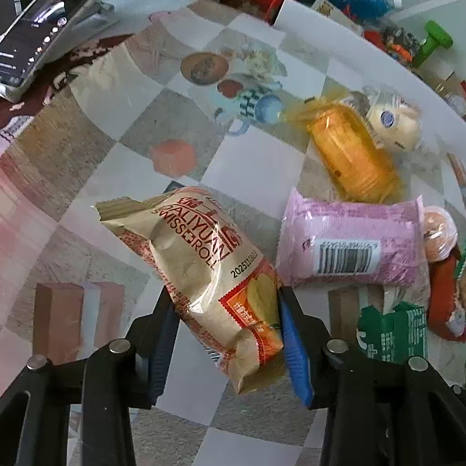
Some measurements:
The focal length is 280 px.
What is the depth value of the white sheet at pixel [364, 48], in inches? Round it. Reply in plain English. The white sheet at pixel [364, 48] appears at a camera distance of 12 in.
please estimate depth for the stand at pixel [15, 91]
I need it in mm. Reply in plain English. The camera sees the stand at pixel [15, 91] at a depth of 162 mm.
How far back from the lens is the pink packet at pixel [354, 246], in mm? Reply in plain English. The distance from the camera to the pink packet at pixel [354, 246] is 145 mm.
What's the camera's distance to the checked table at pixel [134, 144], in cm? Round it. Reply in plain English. The camera sees the checked table at pixel [134, 144] at a depth of 18 cm.
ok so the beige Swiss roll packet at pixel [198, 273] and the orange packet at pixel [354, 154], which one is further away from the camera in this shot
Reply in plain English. Looking at the beige Swiss roll packet at pixel [198, 273] and the orange packet at pixel [354, 154], the one further back is the orange packet.
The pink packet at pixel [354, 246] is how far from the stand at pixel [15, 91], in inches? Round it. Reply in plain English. The distance of the stand at pixel [15, 91] from the pink packet at pixel [354, 246] is about 11 in.
